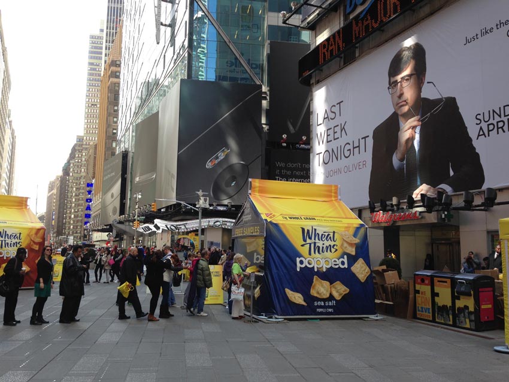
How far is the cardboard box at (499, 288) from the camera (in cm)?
1189.1
